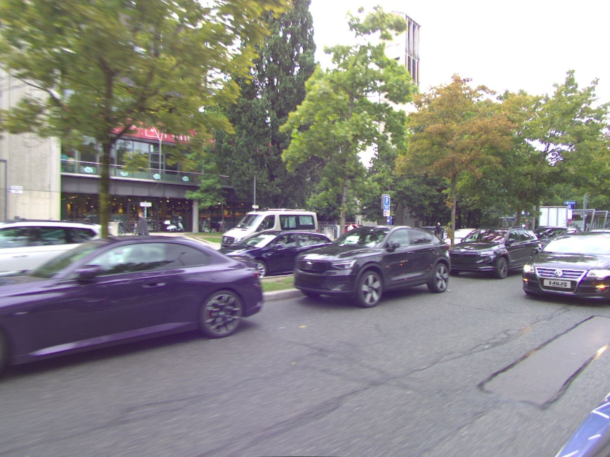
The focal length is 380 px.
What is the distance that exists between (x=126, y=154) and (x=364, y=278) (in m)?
6.08

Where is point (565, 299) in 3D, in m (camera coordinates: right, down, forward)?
(5.44, 1.43, 7.98)

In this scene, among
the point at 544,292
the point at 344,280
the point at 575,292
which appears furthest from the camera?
the point at 544,292

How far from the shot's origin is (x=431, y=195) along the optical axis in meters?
52.0

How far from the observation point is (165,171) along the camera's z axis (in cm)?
3600

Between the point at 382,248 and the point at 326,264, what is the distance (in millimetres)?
1327

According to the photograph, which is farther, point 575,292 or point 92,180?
point 92,180

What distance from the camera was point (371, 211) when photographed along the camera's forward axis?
4029 cm

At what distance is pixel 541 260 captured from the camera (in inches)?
318

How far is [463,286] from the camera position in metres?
10.1

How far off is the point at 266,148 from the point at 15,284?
24384 mm

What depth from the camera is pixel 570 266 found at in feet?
25.5

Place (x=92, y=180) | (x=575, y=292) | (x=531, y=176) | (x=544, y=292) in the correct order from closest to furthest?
(x=575, y=292), (x=544, y=292), (x=531, y=176), (x=92, y=180)

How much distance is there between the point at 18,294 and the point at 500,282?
1094cm

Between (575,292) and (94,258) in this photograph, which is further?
(575,292)

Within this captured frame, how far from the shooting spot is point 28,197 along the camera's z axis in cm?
2518

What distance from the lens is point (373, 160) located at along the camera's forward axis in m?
54.8

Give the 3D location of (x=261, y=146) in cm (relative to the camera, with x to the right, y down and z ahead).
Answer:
(-313, -576, 2741)

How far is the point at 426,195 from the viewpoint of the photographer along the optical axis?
2041 inches

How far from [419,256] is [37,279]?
23.2ft

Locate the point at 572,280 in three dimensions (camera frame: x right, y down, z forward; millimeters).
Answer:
(5345, 1005, 7626)

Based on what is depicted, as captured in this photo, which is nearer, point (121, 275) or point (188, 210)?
point (121, 275)

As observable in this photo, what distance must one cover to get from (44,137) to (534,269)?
10297 millimetres
